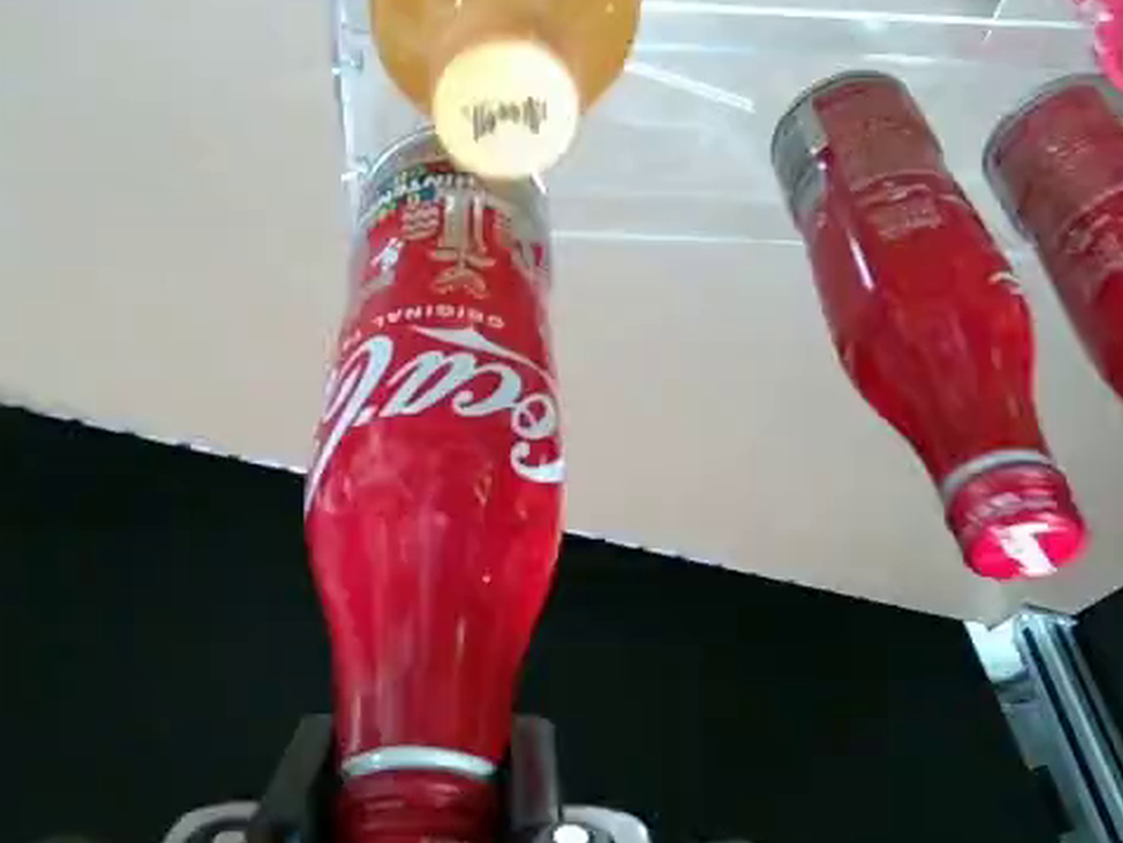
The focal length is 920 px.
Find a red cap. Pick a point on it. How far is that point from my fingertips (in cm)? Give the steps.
Where the fingertips would meet: pixel (429, 764), depth: about 15.6 cm
Red cap: pixel (1015, 519), depth: about 21.6 cm
Ahead = object depth - fingertip depth = 21.6 - 15.6 = 6.0 cm
Right of the fingertips: about 13.7 cm
Down from the fingertips: about -3.8 cm
Straight-line distance = sqrt(ahead^2 + right^2 + down^2) = sqrt(6.0^2 + 13.7^2 + (-3.8)^2) = 15.4 cm
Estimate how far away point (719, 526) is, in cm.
79.0
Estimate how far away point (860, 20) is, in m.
0.302
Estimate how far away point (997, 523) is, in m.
0.218
